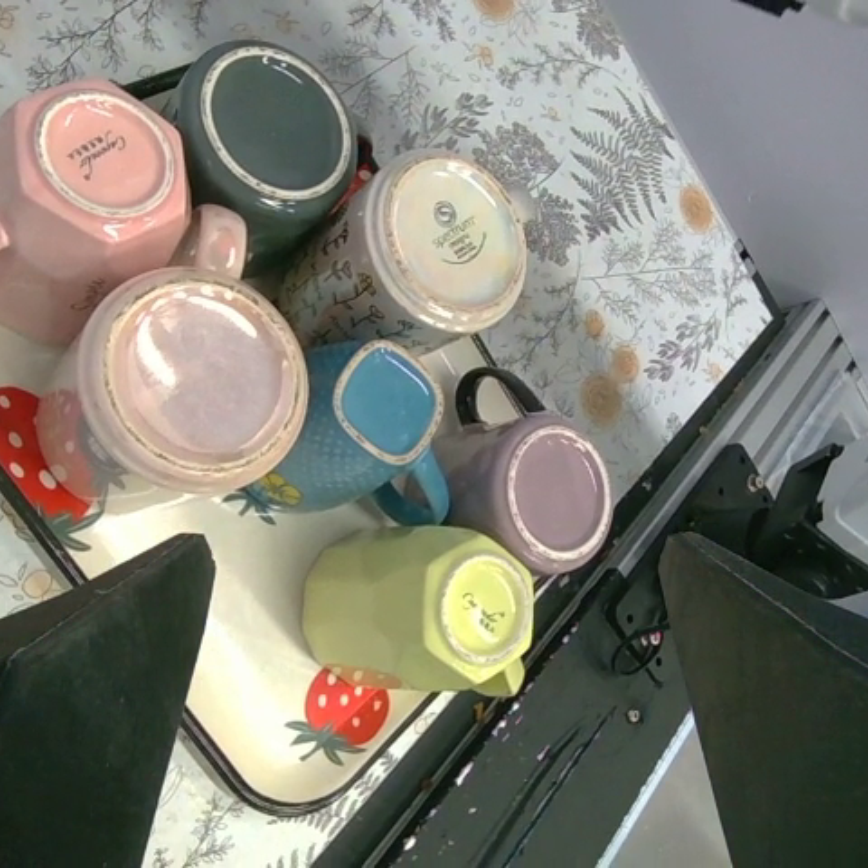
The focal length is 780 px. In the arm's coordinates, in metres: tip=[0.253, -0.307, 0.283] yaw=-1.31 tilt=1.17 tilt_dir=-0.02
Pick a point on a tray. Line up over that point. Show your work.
Tray: at (259, 679)
Going straight down, the gripper lands at: (131, 581)
Offset right in the image ≈ 0.064 m
Offset up in the image ≈ -0.046 m
Image right, in the arm's axes = (cos(yaw), sin(yaw)) = (cos(-1.31), sin(-1.31)) = (0.258, -0.966)
Image up, in the arm's axes = (-sin(yaw), cos(yaw)) = (0.966, 0.258)
Move = offset right * image right + offset up * image up = 0.064 * (0.258, -0.966) + (-0.046) * (0.966, 0.258) = (-0.028, -0.074) m
Goal = tip + move = (0.253, -0.307) + (-0.028, -0.074) = (0.225, -0.381) m
Length of the move = sqrt((-0.028)^2 + (-0.074)^2) = 0.079 m
Lined up before moving (within 0.02 m)? 0.079 >= 0.02, so no
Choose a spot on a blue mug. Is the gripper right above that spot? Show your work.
Blue mug: at (377, 398)
Going straight down, the gripper lands at: (131, 581)
Offset right in the image ≈ 0.070 m
Offset up in the image ≈ 0.076 m
Image right, in the arm's axes = (cos(yaw), sin(yaw)) = (cos(-1.31), sin(-1.31)) = (0.258, -0.966)
Image up, in the arm's axes = (-sin(yaw), cos(yaw)) = (0.966, 0.258)
Move = offset right * image right + offset up * image up = 0.070 * (0.258, -0.966) + 0.076 * (0.966, 0.258) = (0.091, -0.048) m
Goal = tip + move = (0.253, -0.307) + (0.091, -0.048) = (0.344, -0.355) m
Length of the move = sqrt(0.091^2 + (-0.048)^2) = 0.103 m
Lined up (within 0.02 m)? 0.103 >= 0.02, so no
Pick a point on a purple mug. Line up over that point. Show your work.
Purple mug: at (525, 471)
Going straight down, the gripper lands at: (131, 581)
Offset right in the image ≈ 0.165 m
Offset up in the image ≈ 0.057 m
Image right, in the arm's axes = (cos(yaw), sin(yaw)) = (cos(-1.31), sin(-1.31)) = (0.258, -0.966)
Image up, in the arm's axes = (-sin(yaw), cos(yaw)) = (0.966, 0.258)
Move = offset right * image right + offset up * image up = 0.165 * (0.258, -0.966) + 0.057 * (0.966, 0.258) = (0.098, -0.145) m
Goal = tip + move = (0.253, -0.307) + (0.098, -0.145) = (0.351, -0.452) m
Length of the move = sqrt(0.098^2 + (-0.145)^2) = 0.175 m
Lined up before moving (within 0.02 m)? 0.175 >= 0.02, so no
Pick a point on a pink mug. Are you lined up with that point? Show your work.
Pink mug: at (73, 225)
Going straight down, the gripper lands at: (131, 581)
Offset right in the image ≈ -0.054 m
Offset up in the image ≈ 0.119 m
Image right, in the arm's axes = (cos(yaw), sin(yaw)) = (cos(-1.31), sin(-1.31)) = (0.258, -0.966)
Image up, in the arm's axes = (-sin(yaw), cos(yaw)) = (0.966, 0.258)
Move = offset right * image right + offset up * image up = -0.054 * (0.258, -0.966) + 0.119 * (0.966, 0.258) = (0.101, 0.083) m
Goal = tip + move = (0.253, -0.307) + (0.101, 0.083) = (0.354, -0.224) m
Length of the move = sqrt(0.101^2 + 0.083^2) = 0.131 m
Lined up (within 0.02 m)? 0.131 >= 0.02, so no
